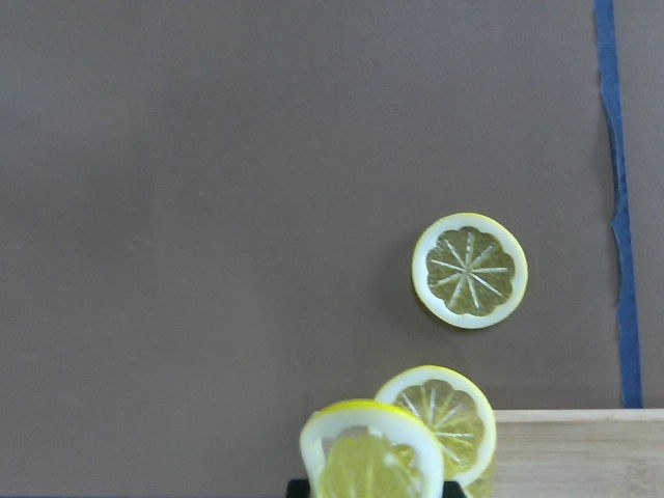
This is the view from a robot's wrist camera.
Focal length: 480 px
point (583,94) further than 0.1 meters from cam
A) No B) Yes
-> B)
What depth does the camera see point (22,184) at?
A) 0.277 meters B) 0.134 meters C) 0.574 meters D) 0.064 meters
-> A)
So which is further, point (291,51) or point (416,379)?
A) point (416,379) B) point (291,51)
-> B)
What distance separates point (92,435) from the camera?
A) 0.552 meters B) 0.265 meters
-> B)
